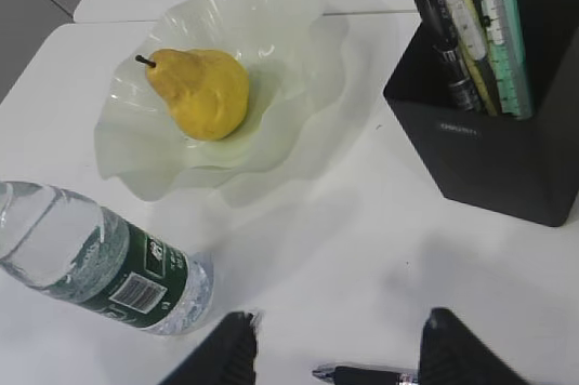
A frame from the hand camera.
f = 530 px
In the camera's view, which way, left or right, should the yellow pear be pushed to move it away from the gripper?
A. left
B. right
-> A.
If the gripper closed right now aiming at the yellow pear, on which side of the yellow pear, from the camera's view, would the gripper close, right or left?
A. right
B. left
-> A.
